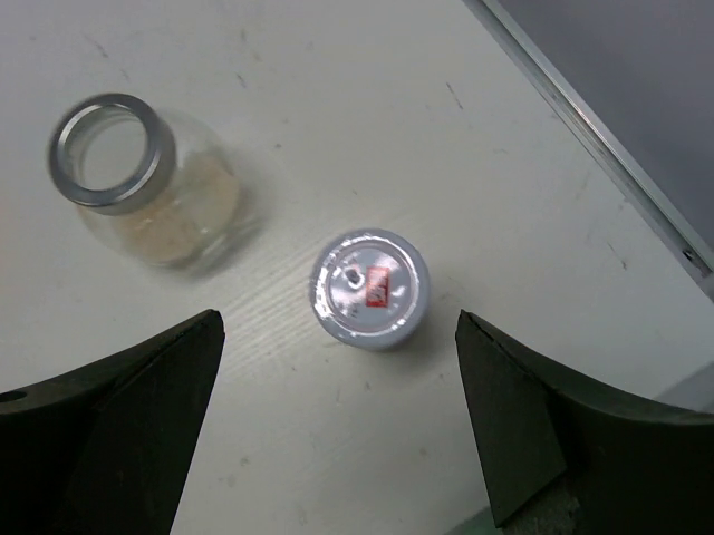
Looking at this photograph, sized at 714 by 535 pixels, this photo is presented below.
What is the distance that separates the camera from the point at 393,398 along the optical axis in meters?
0.299

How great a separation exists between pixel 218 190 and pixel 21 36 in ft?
0.817

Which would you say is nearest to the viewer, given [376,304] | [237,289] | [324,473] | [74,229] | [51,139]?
[376,304]

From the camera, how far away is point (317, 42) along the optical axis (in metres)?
0.358

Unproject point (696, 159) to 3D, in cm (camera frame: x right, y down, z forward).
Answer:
(24.5, -8.3, 31.2)

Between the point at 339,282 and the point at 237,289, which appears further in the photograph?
the point at 237,289

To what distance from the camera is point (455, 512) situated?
28.1 centimetres

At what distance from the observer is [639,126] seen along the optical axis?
0.338 m

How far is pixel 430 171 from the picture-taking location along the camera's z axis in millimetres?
327

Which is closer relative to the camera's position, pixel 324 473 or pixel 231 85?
pixel 324 473

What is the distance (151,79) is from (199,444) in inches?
11.71

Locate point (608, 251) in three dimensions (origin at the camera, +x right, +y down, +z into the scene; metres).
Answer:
(0.176, -0.016, 0.303)

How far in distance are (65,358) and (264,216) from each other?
0.185m

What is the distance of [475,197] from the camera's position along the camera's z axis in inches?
12.58

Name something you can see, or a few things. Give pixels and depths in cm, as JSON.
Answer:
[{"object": "pale-lidded jar", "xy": [369, 288], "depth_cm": 22.1}]

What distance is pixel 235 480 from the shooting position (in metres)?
0.298

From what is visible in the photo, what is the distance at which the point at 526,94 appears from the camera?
1.088 feet

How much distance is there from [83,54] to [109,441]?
1.367 feet
